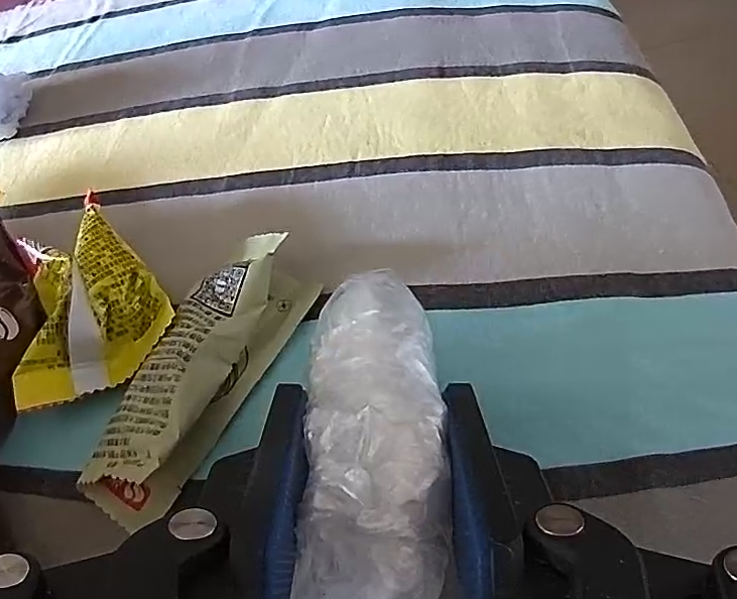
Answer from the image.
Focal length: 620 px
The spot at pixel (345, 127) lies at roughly 0.207 m from the camera.
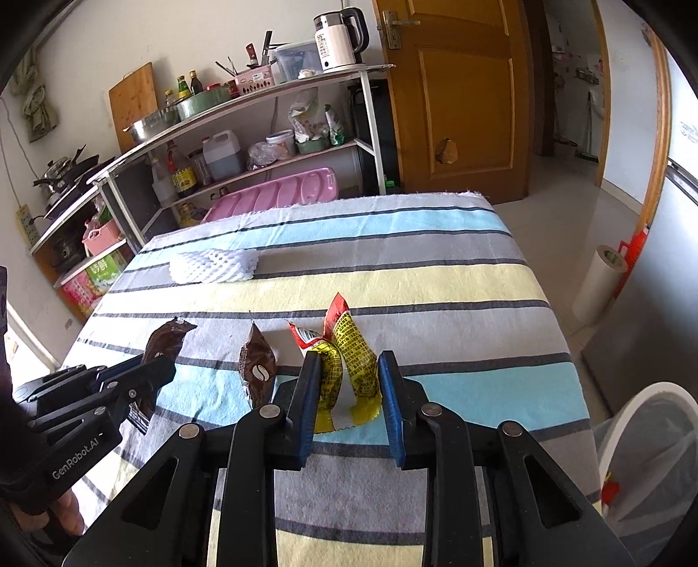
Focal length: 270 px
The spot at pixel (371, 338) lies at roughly 0.185 m from the camera.
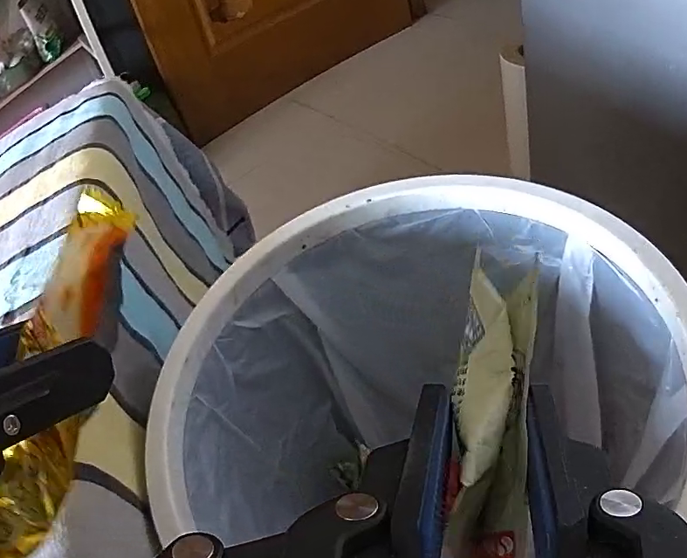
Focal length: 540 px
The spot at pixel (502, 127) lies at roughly 1.077 m from the camera.
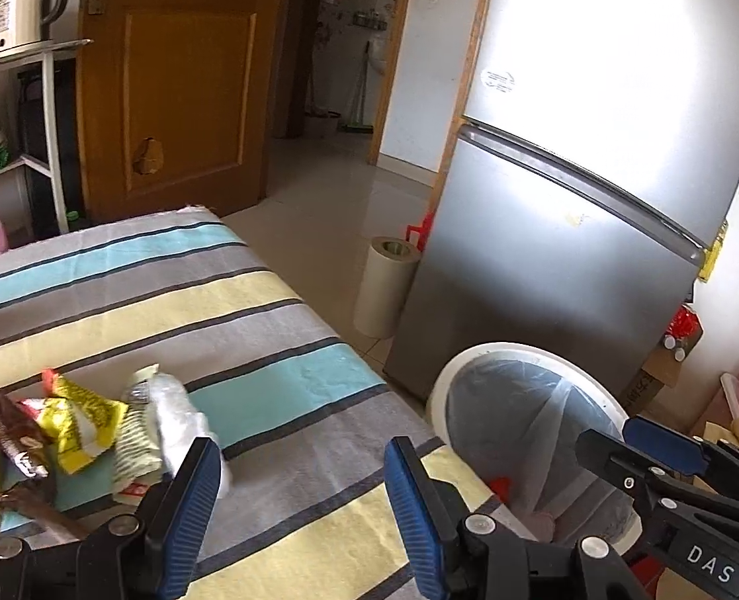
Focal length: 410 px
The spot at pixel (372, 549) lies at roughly 0.168 m from the camera.
